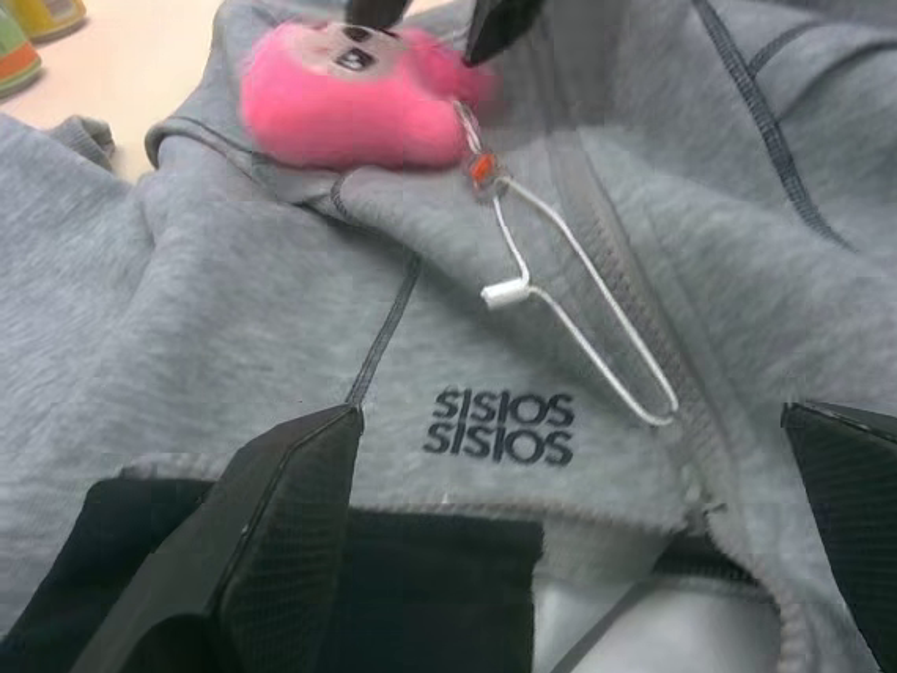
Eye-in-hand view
- The small dark logo seen at (498, 425) — real length? Answer in meters.
- about 0.034 metres
- Estimate how far the plush toy seen at (337, 95) lies from the small dark logo seen at (498, 425) in the physical scene. Answer in meters.
- about 0.124 metres
